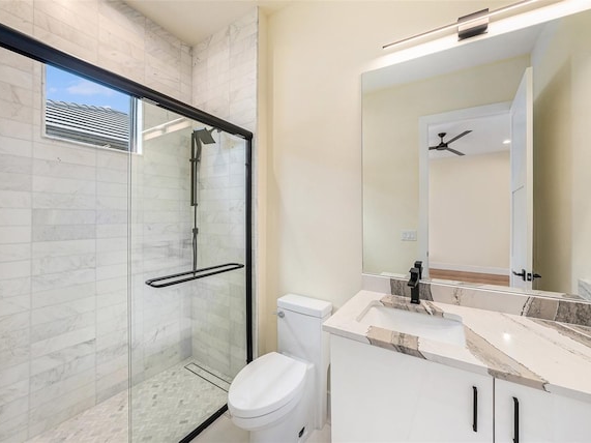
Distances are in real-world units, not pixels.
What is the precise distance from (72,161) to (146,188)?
1.47 feet

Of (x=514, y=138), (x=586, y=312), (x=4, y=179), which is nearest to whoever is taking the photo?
(x=586, y=312)

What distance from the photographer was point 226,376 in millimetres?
1882

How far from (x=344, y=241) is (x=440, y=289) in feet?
1.88

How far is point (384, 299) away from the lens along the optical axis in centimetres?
127

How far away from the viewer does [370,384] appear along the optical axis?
0.92 metres

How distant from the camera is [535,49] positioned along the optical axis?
1058 mm

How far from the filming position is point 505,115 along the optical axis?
1.15 metres

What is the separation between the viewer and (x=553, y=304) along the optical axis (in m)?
0.99

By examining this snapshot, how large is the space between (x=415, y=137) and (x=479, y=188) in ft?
1.44

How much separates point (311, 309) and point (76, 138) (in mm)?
1827

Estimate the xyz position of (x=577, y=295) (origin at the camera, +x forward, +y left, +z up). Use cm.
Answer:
(96, -116, -30)

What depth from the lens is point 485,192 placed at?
1274 mm

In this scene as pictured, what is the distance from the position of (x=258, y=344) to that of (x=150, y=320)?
76cm

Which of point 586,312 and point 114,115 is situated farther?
point 114,115

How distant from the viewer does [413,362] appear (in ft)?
2.72

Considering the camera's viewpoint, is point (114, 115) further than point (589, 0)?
Yes

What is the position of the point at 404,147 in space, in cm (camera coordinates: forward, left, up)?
(137, -62, 42)

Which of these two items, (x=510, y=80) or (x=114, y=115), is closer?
(x=510, y=80)

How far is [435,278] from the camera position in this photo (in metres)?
1.27

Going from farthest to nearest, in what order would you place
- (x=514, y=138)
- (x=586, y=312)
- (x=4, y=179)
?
1. (x=4, y=179)
2. (x=514, y=138)
3. (x=586, y=312)

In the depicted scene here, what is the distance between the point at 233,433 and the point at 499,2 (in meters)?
2.69

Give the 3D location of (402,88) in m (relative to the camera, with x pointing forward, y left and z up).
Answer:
(1.37, -0.60, 0.75)
